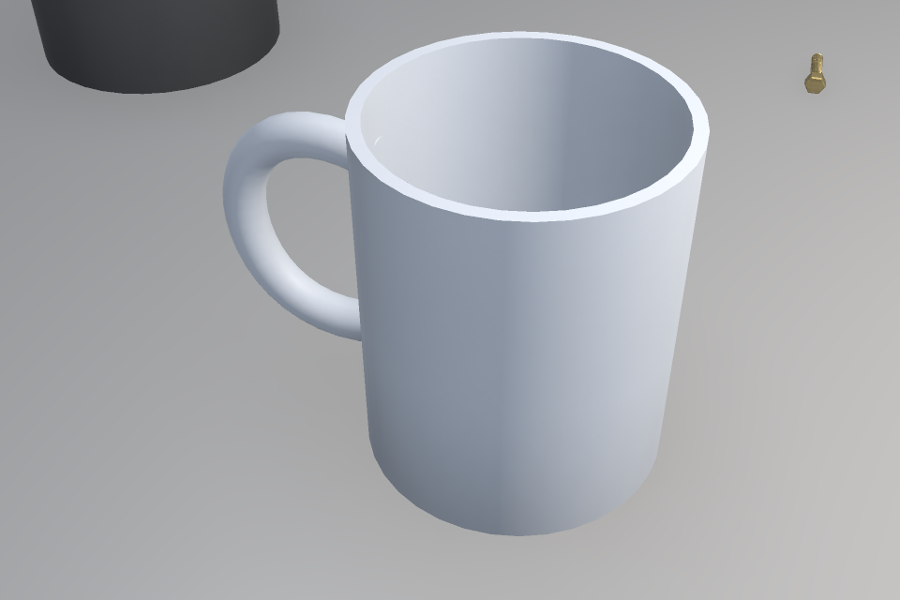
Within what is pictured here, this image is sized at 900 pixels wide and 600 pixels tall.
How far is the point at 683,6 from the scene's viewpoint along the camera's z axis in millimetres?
449

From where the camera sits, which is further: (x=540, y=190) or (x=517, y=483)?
(x=540, y=190)

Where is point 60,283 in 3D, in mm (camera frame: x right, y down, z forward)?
(-110, -5, 318)

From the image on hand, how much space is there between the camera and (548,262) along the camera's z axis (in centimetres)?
20.0

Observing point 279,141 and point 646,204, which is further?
point 279,141

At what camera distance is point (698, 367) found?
29.0cm

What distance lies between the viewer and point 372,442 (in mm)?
266

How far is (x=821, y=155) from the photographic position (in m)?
0.366

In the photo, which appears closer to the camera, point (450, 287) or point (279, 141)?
point (450, 287)

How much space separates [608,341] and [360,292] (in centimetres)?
5.4

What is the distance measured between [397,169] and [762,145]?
16.6 cm

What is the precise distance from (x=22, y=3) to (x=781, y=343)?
1.084 feet

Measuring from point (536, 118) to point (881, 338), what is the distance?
0.114m

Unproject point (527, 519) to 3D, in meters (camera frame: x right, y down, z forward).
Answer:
(0.017, 0.048, 0.246)

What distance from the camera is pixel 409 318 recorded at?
220mm

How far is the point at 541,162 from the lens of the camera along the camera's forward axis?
26.6 centimetres

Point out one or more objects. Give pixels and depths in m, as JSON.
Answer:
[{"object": "mug", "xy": [493, 301], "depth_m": 0.207}]

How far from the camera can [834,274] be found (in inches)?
12.56
